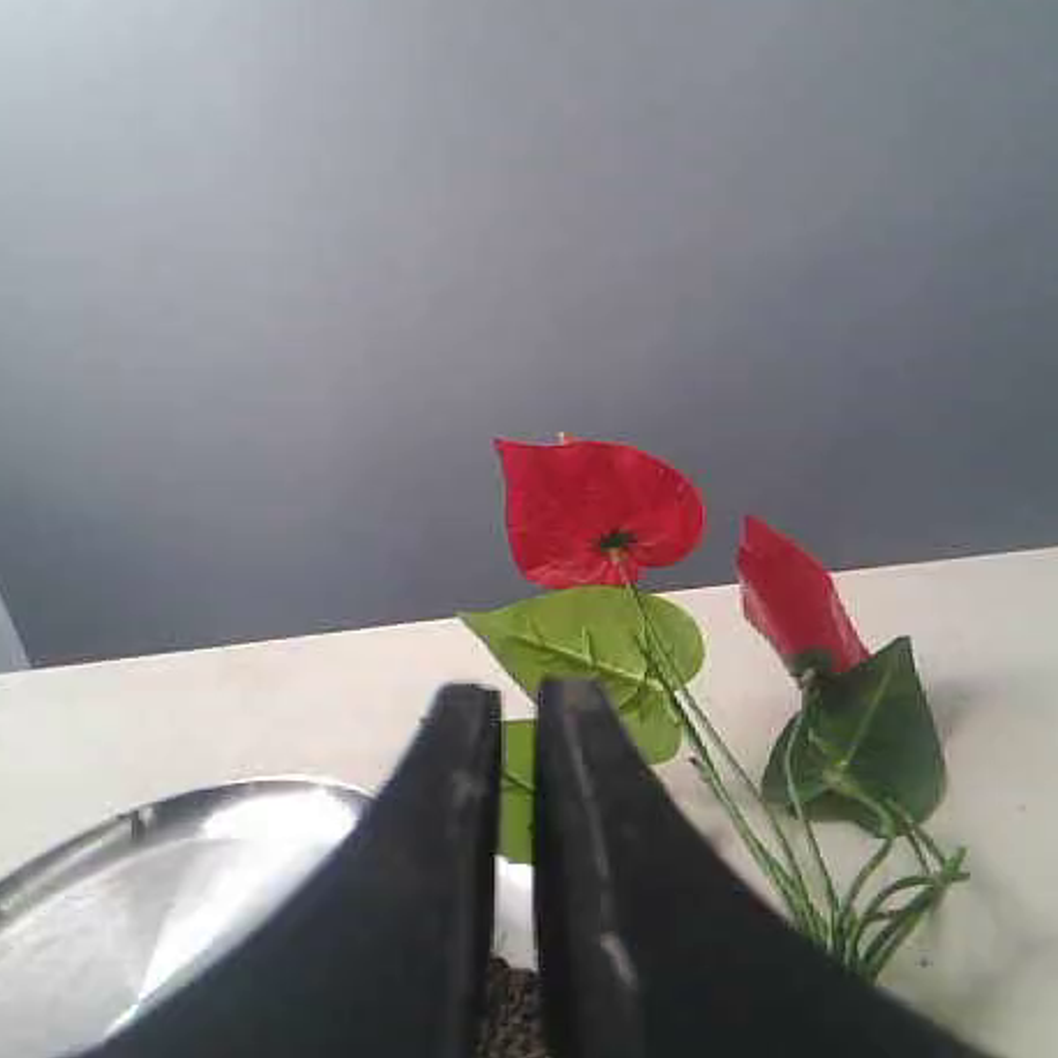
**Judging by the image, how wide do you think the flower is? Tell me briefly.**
94 millimeters wide.

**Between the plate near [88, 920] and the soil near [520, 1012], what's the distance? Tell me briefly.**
Roughly 300 millimeters in a straight line.

